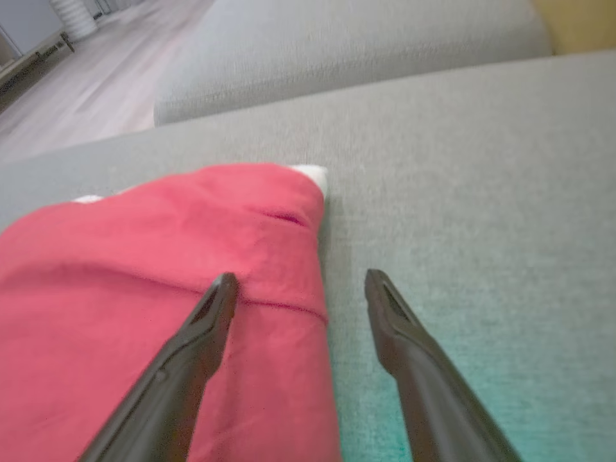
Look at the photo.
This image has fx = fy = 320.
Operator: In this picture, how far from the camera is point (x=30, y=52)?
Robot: 209.0cm
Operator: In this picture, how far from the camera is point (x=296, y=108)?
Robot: 27.3cm
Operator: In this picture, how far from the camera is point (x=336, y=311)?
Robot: 13.3cm
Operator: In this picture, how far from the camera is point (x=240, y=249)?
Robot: 11.2cm
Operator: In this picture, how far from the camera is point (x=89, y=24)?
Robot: 266.3cm
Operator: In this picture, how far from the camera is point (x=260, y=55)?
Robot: 44.9cm
